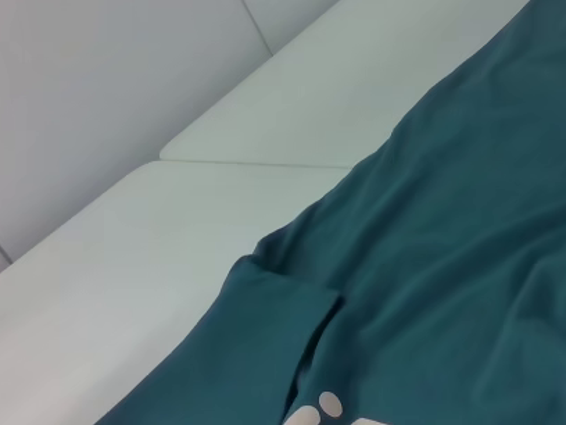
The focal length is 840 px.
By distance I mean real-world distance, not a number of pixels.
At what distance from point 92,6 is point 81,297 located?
34.8 centimetres

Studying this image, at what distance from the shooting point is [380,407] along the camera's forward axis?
403 millimetres

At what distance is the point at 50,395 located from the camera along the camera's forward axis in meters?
0.590

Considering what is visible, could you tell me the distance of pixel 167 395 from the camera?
0.489m

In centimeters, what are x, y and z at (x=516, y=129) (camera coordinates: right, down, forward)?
(15.6, -5.5, 55.5)

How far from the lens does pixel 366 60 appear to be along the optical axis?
0.828 metres

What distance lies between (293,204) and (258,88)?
0.315 meters

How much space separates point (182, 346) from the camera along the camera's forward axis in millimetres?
513

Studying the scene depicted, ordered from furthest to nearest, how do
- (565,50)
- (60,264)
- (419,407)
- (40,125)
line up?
(40,125) → (60,264) → (565,50) → (419,407)

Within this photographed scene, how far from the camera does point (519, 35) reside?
67.1 centimetres

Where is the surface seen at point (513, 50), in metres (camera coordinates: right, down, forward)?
(0.182, -0.127, 0.653)

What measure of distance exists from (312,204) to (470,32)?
0.849ft

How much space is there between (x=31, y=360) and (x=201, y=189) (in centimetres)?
21.0

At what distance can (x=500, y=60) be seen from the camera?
0.649 metres

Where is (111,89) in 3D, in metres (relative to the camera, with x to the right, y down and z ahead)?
(-0.184, -0.133, 0.923)

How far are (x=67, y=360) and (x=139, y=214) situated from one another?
0.202 metres

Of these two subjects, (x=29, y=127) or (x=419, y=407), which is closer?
(x=419, y=407)

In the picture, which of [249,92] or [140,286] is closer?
[140,286]

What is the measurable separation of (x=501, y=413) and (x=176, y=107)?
679mm

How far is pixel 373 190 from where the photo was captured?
1.903 ft

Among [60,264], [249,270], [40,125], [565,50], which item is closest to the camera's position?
[249,270]

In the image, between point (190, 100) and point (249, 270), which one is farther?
point (190, 100)

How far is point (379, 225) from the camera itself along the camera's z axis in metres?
0.538
